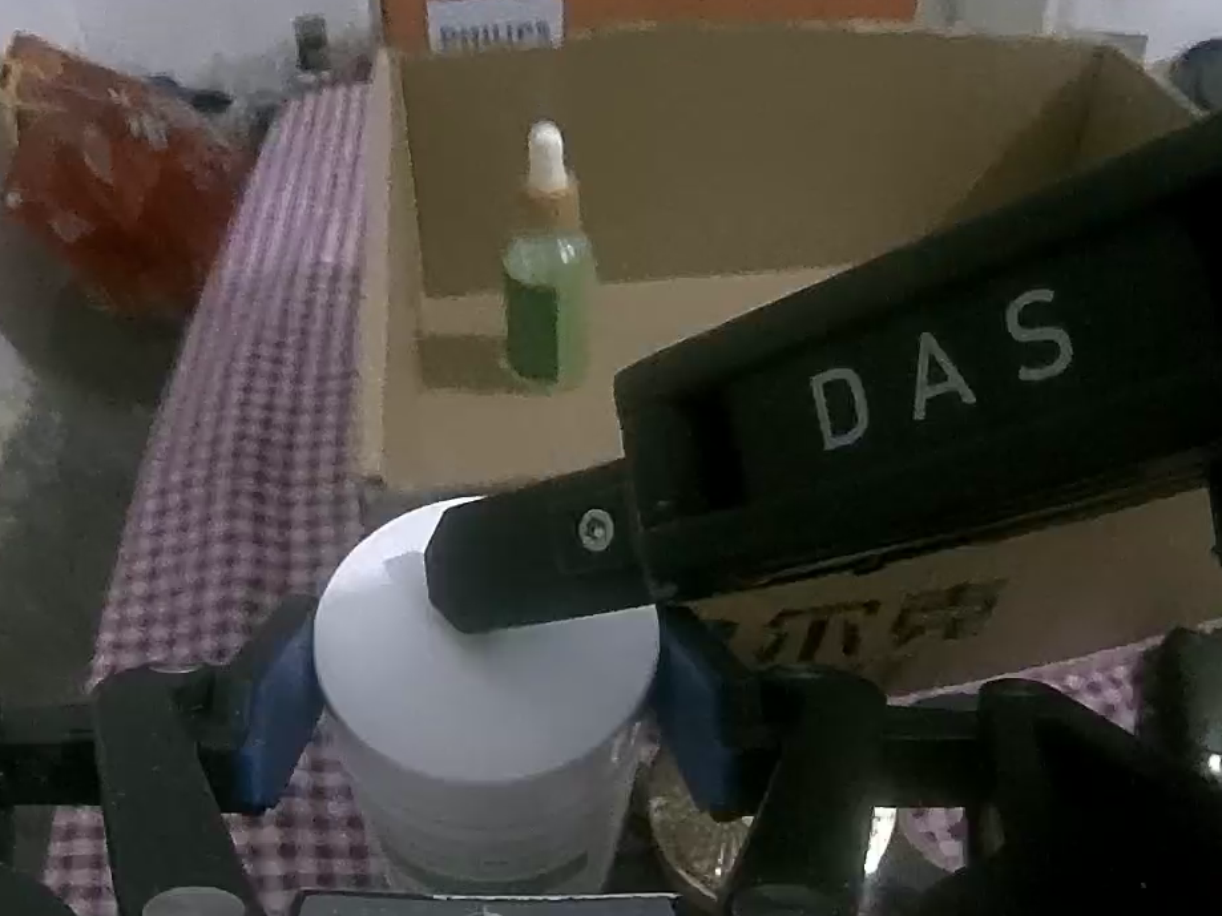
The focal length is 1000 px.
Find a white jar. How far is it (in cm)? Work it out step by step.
Location: (483, 690)
Edges: (315, 666), (633, 736)
Size in the image = √((633 - 315)² + (736 - 666)²) = 326 px
Real size ≈ 3.9 cm
Depth = focal length · real size / size in the image = 1000 · 3.9 / 326 = 12.0 cm
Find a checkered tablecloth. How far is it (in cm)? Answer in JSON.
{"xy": [247, 364], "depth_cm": 38.4}
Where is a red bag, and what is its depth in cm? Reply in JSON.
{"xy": [101, 178], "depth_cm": 91.7}
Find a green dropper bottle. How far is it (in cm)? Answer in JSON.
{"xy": [547, 285], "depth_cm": 32.6}
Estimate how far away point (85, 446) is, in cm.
100.2
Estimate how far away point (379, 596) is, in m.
0.125
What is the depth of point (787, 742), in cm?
9.0
